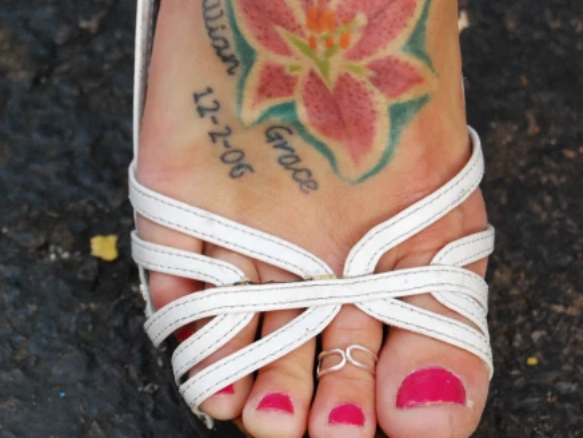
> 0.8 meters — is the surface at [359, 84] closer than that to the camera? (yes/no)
yes
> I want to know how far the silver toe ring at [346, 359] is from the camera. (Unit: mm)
391 millimeters or so.
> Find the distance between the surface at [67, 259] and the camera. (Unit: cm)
The depth is 43.0 centimeters.
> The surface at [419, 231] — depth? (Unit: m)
It's 0.402 meters away.
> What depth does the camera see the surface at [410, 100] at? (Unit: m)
It's 0.396 meters away.
